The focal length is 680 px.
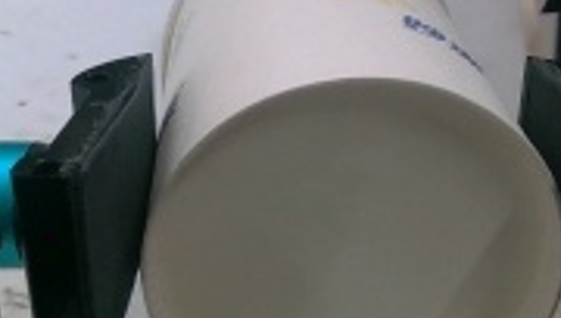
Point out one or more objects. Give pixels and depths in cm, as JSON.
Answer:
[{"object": "paper cup", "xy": [350, 226], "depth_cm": 8.2}]

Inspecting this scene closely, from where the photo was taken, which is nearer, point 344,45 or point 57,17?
point 344,45

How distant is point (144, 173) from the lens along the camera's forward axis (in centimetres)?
9.2

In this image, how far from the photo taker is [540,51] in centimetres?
32.6

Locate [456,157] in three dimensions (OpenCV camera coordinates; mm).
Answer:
(20, 0, 79)

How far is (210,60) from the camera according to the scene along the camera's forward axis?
93mm

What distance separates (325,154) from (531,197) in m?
0.025

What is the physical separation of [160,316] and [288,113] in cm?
3.1

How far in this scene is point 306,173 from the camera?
7.9cm

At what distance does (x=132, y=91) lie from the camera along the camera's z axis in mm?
89

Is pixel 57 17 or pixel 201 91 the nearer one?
pixel 201 91

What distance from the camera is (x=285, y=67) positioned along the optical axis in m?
0.080

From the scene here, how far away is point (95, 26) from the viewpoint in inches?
11.41

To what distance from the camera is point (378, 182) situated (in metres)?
0.080

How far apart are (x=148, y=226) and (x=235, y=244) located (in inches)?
0.42

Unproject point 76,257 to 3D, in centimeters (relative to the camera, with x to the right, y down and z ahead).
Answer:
(-2.2, 1.0, 7.4)

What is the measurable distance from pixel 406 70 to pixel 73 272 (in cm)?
4.4

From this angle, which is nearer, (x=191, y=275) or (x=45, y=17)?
(x=191, y=275)
